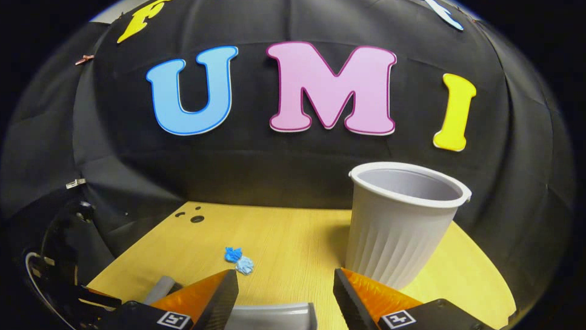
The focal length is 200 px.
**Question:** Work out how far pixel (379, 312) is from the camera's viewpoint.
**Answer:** The estimated depth of pixel (379, 312) from the camera is 2.6 inches.

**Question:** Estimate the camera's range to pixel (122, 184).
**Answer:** From where the picture was taken, pixel (122, 184) is about 23.5 inches away.

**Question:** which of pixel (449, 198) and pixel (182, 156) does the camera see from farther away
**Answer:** From the camera's viewpoint, the farther of pixel (449, 198) and pixel (182, 156) is pixel (182, 156).

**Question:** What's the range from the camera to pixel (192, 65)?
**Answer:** Looking through the camera, pixel (192, 65) is about 18.6 inches away.

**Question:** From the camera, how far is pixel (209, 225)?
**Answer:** The depth of pixel (209, 225) is 23.2 inches.

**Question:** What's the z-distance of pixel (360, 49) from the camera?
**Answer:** The camera sees pixel (360, 49) at a depth of 16.9 inches.

